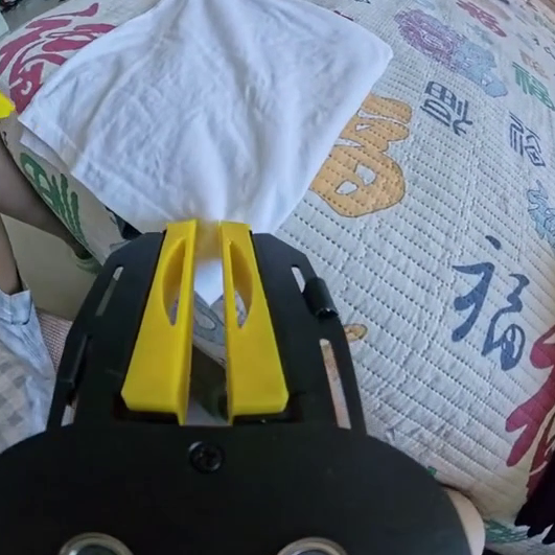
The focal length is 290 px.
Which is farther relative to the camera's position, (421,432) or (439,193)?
(439,193)

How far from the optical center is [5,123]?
210mm

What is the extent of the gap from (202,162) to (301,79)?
0.121 meters

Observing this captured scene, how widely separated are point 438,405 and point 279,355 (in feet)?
0.566

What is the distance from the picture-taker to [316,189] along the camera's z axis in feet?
0.660

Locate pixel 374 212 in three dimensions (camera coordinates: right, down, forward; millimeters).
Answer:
(71, -44, 205)

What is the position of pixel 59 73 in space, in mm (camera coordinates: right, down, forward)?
(-205, -195, 184)

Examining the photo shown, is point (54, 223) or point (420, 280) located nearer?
point (420, 280)

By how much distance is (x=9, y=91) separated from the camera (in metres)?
0.185

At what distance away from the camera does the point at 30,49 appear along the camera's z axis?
0.183 m

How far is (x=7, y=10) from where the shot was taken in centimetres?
78.2

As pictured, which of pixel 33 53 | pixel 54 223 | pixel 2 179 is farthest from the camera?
pixel 54 223

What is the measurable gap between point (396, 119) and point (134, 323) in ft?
0.892

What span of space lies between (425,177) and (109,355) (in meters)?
0.251

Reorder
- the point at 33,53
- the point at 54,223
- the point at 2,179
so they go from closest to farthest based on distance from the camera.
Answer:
the point at 33,53 < the point at 2,179 < the point at 54,223

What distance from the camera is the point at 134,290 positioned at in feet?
0.262

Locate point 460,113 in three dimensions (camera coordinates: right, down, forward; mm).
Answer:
(202, -158, 252)

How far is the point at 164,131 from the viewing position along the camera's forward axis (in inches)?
7.04

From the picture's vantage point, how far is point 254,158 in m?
0.183

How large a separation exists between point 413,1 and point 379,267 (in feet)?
1.564

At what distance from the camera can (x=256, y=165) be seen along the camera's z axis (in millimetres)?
182

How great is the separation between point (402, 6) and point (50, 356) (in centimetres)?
71.8
